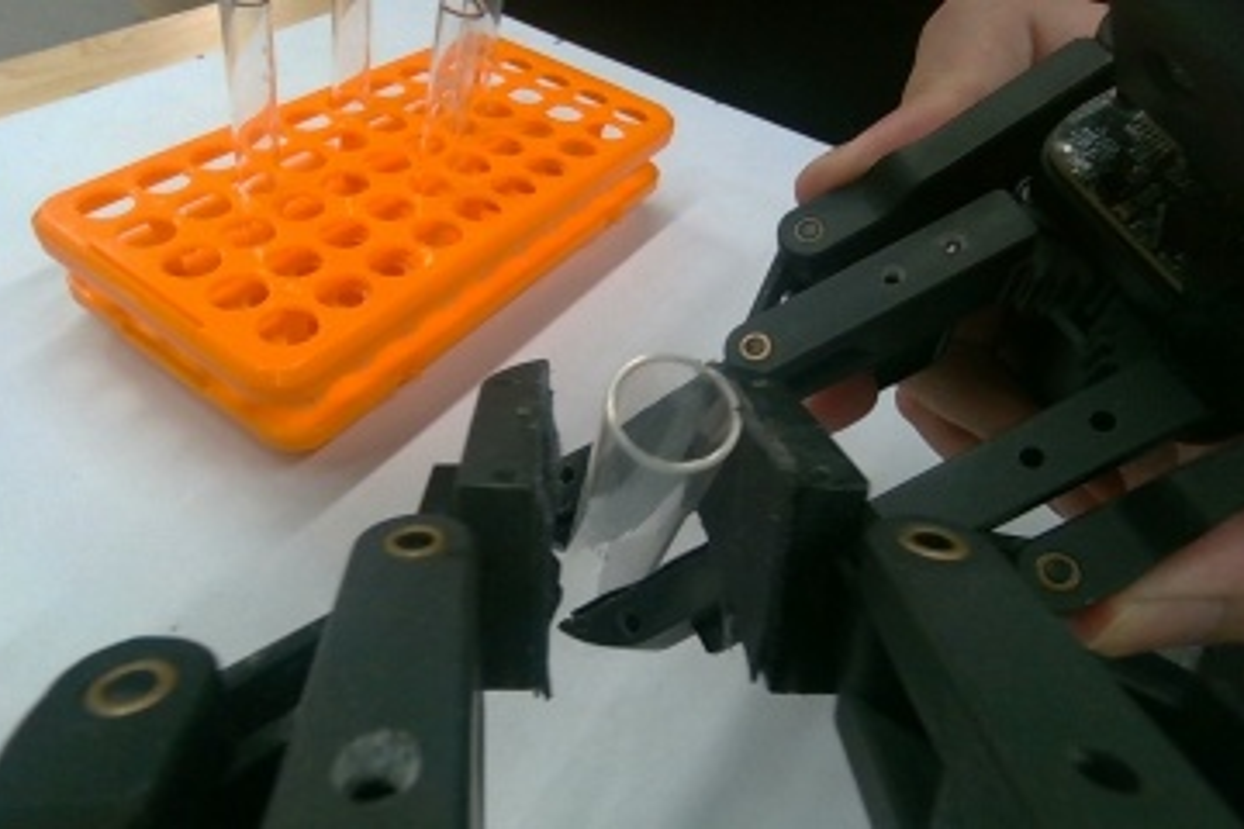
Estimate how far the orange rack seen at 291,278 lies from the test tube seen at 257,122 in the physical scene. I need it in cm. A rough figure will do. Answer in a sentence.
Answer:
In the real scene, the test tube seen at 257,122 and the orange rack seen at 291,278 are separated by 5 cm, point to point.
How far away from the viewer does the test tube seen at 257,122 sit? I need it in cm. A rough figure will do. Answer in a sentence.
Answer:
Relative to the camera, the test tube seen at 257,122 sits at a depth of 25 cm.
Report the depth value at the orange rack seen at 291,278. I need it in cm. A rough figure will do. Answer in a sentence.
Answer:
From where the picture was taken, the orange rack seen at 291,278 is about 25 cm away.
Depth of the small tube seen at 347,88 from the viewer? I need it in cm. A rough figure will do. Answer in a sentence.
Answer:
The small tube seen at 347,88 sits 32 cm from the camera.
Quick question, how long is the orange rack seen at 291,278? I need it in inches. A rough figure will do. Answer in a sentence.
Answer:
The actual length of the orange rack seen at 291,278 is close to 10 in.
